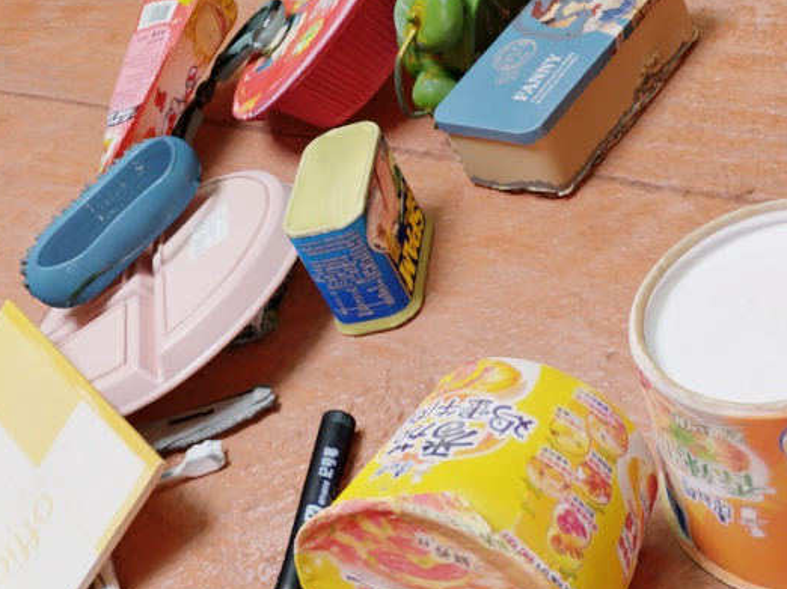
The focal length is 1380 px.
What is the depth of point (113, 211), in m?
0.865
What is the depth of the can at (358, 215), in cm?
82.9
